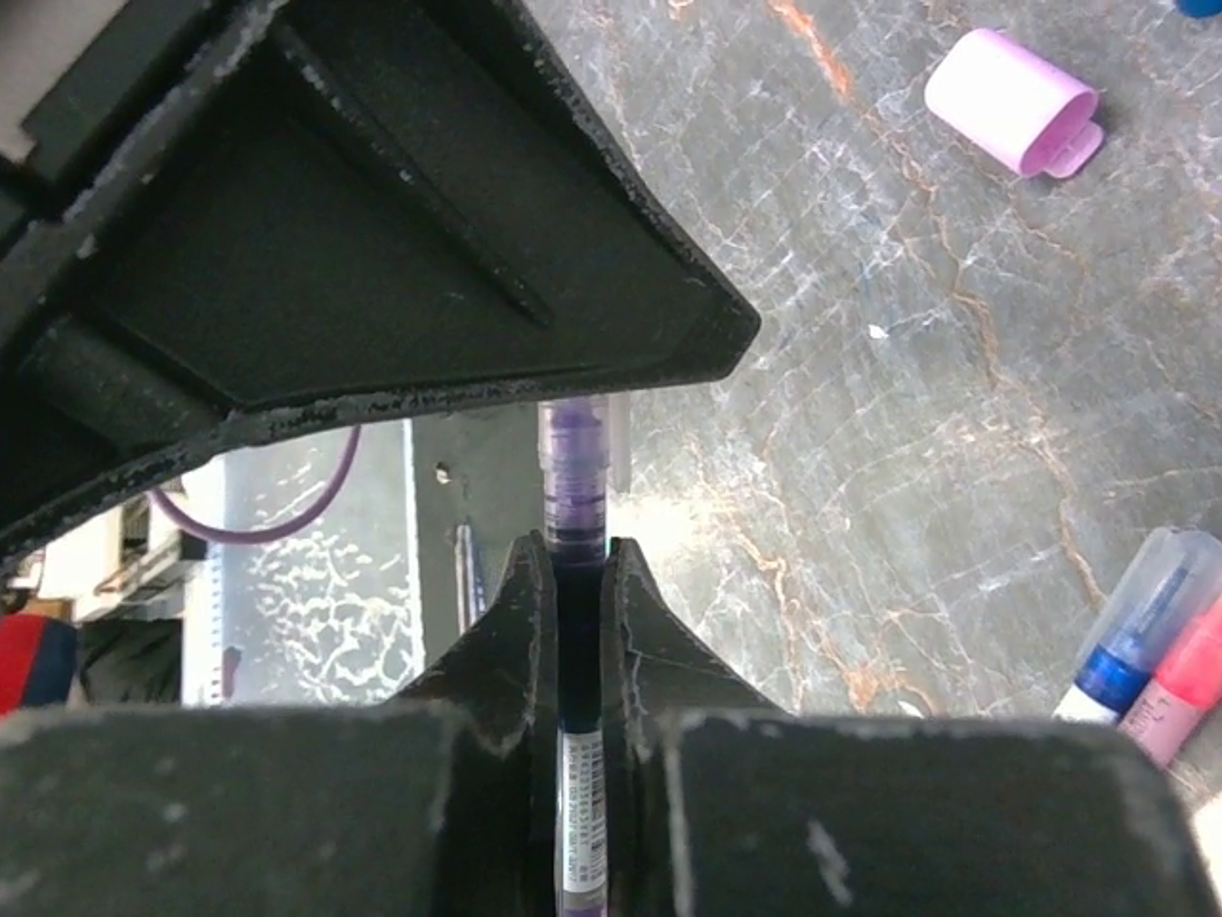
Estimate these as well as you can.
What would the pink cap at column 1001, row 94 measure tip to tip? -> 5 cm
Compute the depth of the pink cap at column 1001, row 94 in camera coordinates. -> 21 cm
